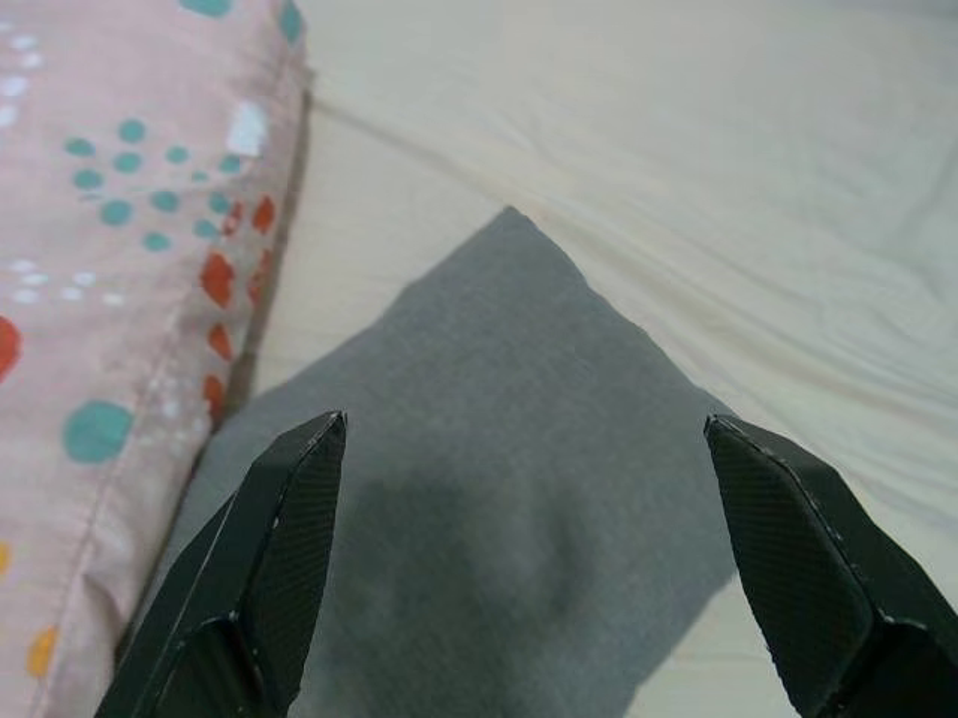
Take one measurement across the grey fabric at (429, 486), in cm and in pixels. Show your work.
Physical size ≈ 21.5 cm
Edge pixels: (308, 369), (637, 686)
Apparent size = √((637 − 308)² + (686 − 369)²) = 457 px
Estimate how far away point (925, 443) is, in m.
0.442
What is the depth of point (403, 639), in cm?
23.1
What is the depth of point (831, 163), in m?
0.581
